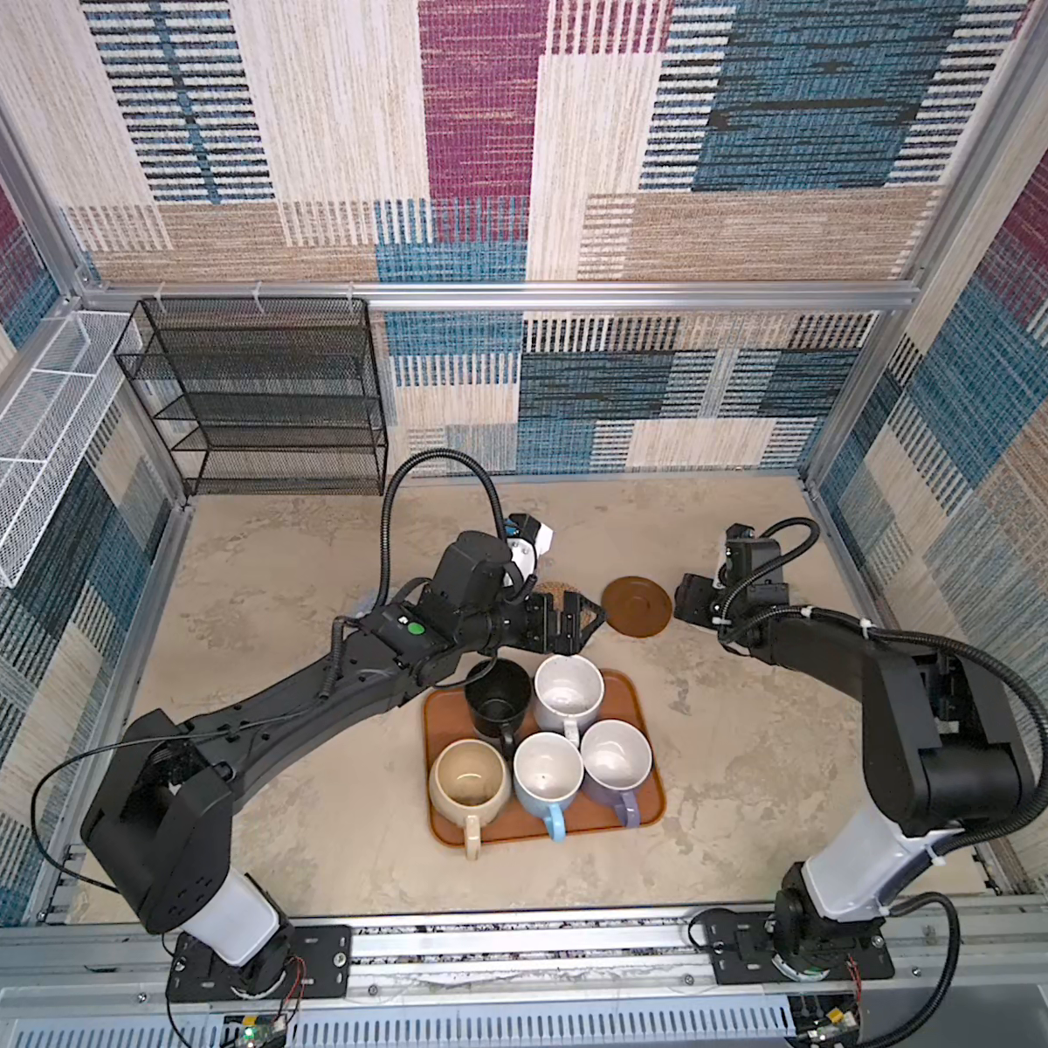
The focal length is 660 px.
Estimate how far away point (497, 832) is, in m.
0.821
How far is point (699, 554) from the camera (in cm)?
111.7
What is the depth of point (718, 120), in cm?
79.7
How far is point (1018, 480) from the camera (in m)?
0.800
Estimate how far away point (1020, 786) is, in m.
0.482
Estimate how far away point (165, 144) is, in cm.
80.7
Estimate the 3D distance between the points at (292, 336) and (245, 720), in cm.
72.5
